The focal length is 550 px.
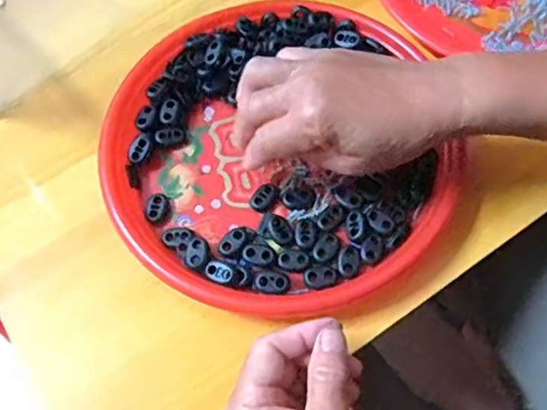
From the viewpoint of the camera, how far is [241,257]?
13.99 inches

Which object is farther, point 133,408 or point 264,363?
point 133,408

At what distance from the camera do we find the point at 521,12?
1.440 ft

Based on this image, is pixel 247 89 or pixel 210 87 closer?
pixel 247 89

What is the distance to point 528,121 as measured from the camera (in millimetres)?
302

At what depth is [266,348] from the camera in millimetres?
284

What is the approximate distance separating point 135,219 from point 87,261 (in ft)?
0.17

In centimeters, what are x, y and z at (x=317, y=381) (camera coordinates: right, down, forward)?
(2.1, 8.6, 26.9)

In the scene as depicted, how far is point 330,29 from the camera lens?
0.41 metres

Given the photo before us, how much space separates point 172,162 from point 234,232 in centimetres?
7.5

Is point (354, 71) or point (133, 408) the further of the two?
point (133, 408)

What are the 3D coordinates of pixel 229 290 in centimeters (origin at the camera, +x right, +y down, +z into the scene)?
(-2.6, 5.1, 33.2)

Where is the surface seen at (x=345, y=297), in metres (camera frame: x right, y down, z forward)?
(0.044, 0.057, 0.339)

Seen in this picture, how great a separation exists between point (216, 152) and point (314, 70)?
11.1 cm

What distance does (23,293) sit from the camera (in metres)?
0.37

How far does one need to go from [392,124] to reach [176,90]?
177 millimetres

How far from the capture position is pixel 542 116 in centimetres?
30.0

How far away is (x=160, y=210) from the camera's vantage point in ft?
1.23

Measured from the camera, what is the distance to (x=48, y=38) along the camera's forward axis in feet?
1.50

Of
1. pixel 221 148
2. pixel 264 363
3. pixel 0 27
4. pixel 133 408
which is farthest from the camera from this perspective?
pixel 0 27

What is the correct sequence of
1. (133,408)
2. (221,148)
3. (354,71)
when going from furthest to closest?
(221,148)
(133,408)
(354,71)

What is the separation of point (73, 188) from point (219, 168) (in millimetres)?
106

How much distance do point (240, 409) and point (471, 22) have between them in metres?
0.35
